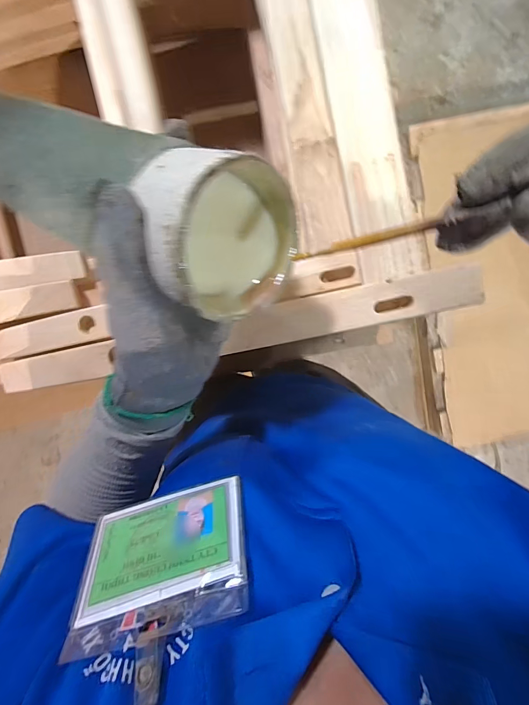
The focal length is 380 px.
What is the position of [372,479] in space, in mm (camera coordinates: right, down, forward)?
(71, 83, 250)

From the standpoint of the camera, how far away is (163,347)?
8.29 inches

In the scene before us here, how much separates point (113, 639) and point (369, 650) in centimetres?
12.6

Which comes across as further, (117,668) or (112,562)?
(112,562)

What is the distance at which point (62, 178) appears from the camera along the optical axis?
166mm

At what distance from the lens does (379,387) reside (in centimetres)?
137.0

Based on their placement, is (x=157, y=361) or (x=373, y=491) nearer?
(x=157, y=361)

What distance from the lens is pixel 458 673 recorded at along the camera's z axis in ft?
0.505

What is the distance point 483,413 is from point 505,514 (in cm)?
130.6

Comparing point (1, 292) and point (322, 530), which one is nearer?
point (322, 530)

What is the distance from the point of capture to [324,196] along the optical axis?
31.7cm

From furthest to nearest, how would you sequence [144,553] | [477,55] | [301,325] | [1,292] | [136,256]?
[477,55]
[1,292]
[301,325]
[144,553]
[136,256]

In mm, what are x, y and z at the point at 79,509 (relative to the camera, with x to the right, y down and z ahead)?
(-147, 125, 303)

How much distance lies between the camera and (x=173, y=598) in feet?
0.654

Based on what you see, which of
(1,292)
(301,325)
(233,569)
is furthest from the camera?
(1,292)

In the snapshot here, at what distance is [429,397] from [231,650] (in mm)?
1318

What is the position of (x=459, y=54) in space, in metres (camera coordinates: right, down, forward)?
(0.653, -0.998, 1.274)

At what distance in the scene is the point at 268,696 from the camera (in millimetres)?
159

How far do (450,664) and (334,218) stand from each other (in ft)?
0.946

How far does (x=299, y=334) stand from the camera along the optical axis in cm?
30.1

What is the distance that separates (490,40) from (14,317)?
168.3cm

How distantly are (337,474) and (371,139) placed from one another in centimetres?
24.2

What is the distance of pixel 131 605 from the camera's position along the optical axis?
203mm
